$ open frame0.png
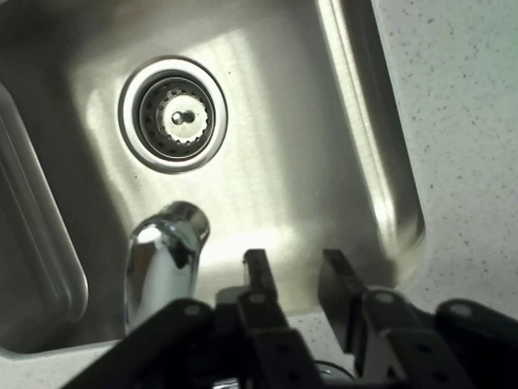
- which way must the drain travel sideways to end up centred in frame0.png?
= right
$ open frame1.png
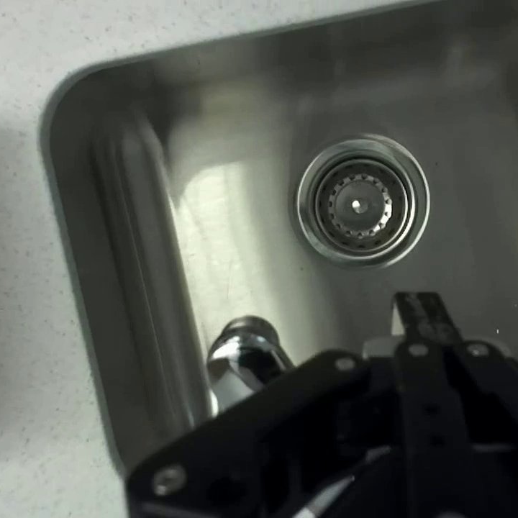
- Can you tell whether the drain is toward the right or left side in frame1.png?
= right
